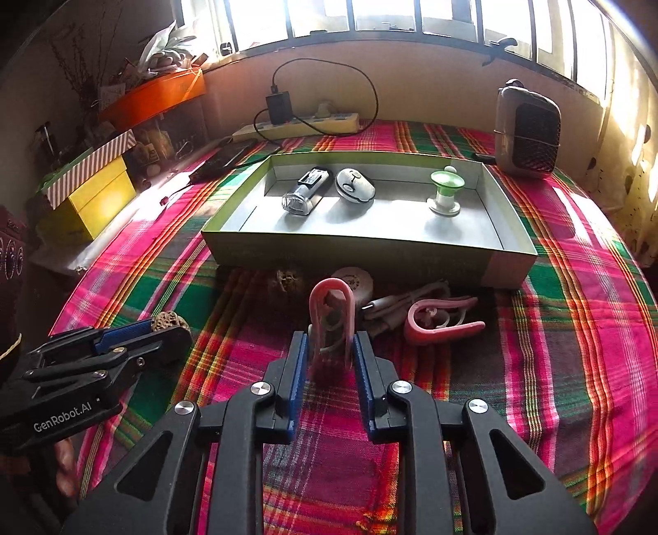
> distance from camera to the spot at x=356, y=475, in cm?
9 cm
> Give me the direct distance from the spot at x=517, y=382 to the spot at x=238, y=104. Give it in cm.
71 cm
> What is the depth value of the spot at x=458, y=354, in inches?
5 in
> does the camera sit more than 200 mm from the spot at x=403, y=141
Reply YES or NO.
YES
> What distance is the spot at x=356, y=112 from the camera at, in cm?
48 cm
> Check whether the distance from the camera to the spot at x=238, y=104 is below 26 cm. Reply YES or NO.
NO
